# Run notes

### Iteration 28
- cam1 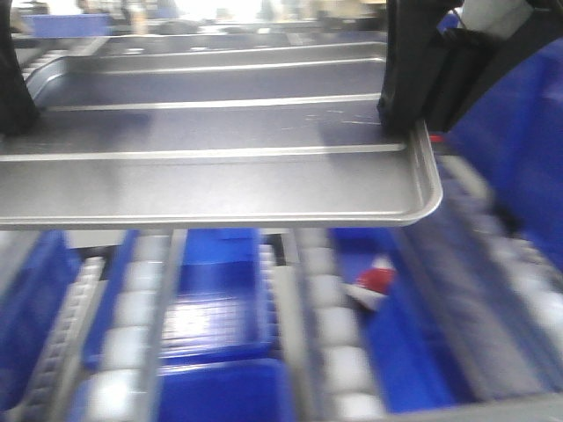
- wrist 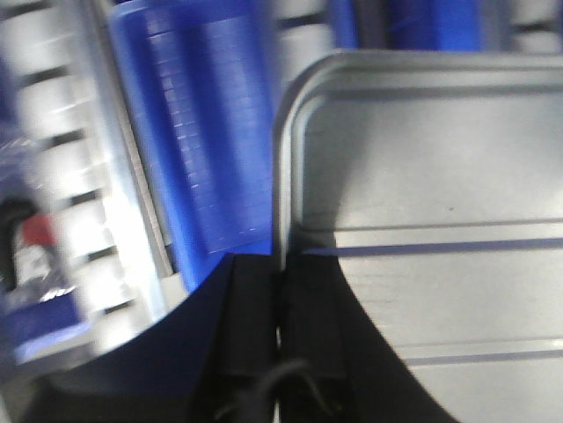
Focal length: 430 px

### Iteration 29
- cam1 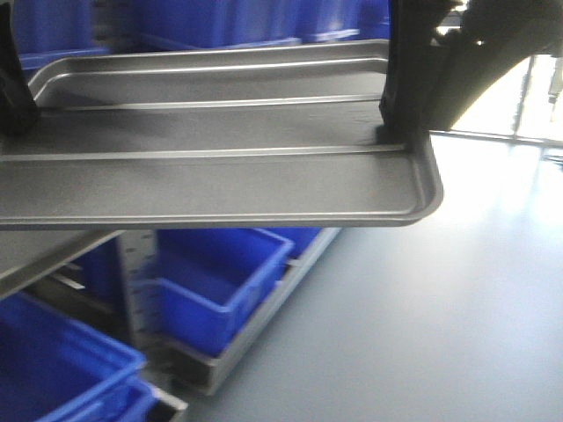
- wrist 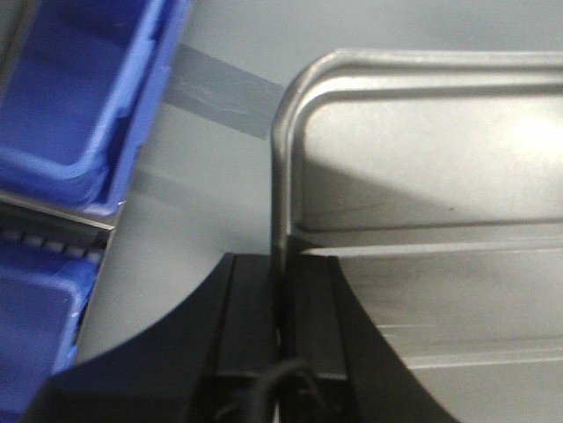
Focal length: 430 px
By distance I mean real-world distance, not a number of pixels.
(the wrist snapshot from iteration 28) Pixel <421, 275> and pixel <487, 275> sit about 2.0 centimetres from each other.
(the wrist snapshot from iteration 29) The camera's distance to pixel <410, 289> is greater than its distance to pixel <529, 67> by 5.0 centimetres.
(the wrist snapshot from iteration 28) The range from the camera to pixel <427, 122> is 11.9 centimetres.
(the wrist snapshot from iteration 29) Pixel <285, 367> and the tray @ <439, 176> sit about 10.5 centimetres from each other.
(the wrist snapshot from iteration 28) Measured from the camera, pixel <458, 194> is 13.5 centimetres away.
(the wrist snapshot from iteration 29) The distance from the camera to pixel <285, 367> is 7.2 centimetres.
